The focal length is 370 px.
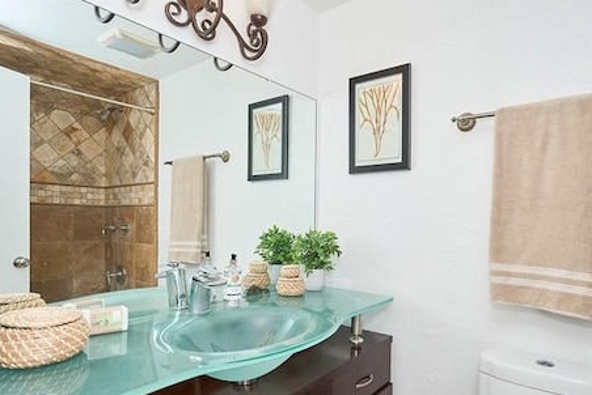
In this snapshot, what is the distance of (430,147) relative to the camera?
157cm

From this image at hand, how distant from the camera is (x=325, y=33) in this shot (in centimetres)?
197

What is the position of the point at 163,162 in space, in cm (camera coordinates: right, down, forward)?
(-47, -12, 139)

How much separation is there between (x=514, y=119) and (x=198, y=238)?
1.29m

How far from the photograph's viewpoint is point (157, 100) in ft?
4.51

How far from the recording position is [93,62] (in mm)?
1242

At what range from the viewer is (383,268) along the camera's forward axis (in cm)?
168

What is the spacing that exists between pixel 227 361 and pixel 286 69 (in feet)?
4.54

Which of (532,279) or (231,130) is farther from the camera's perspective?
(231,130)

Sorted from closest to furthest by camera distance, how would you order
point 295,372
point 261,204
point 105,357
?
1. point 105,357
2. point 295,372
3. point 261,204

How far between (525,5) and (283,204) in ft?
4.21

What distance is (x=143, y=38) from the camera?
52.4 inches

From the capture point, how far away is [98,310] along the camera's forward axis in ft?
3.44

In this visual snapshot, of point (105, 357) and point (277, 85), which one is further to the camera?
point (277, 85)

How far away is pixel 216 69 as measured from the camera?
61.6 inches

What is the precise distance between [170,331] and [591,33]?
1690mm

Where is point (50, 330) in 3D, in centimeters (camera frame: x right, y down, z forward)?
(-51, 28, 82)

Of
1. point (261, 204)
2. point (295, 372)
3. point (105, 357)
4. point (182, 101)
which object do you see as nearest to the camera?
point (105, 357)

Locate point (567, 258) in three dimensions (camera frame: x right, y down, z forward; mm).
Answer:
(906, 202, 1144)

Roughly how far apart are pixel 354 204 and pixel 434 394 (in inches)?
36.1

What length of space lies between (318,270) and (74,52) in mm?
1195

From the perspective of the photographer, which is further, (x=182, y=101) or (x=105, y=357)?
(x=182, y=101)

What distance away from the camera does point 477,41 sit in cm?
147
